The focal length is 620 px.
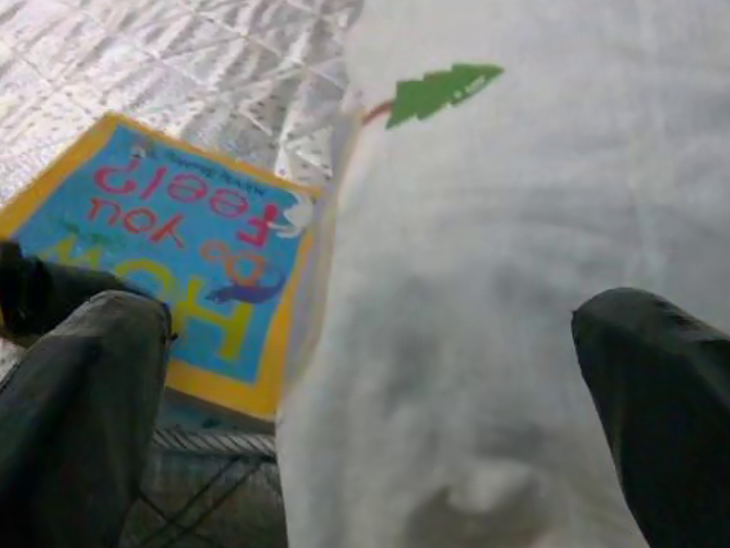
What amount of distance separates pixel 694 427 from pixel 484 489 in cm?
15.7

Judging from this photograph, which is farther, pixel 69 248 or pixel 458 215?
pixel 69 248

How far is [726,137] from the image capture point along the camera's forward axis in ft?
0.630

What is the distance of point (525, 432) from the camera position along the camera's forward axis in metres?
0.210

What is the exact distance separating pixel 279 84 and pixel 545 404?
1.377 feet

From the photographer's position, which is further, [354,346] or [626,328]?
[354,346]

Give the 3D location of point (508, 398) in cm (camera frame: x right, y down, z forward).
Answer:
(4.8, 4.2, 20.9)

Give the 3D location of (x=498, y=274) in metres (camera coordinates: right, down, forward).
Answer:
(0.043, 0.000, 0.205)

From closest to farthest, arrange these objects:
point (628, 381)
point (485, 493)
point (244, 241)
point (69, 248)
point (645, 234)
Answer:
point (628, 381) → point (645, 234) → point (485, 493) → point (69, 248) → point (244, 241)

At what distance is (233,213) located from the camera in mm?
362

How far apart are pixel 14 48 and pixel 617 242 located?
62.7 cm

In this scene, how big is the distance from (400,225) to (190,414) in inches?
5.47

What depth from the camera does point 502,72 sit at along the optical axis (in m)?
0.232

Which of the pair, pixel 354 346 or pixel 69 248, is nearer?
pixel 354 346

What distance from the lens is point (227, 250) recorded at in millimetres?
342

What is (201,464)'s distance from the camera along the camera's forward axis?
26.8 centimetres

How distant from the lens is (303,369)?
0.238m

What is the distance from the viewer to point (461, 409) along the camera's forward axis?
8.44 inches

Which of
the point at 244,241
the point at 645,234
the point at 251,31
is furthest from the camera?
the point at 251,31

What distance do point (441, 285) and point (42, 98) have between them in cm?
45.6

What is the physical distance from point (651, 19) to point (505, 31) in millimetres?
52

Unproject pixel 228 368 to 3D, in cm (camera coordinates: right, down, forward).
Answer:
(-6.4, 4.5, 29.1)

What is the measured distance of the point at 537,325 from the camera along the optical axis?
20.2cm
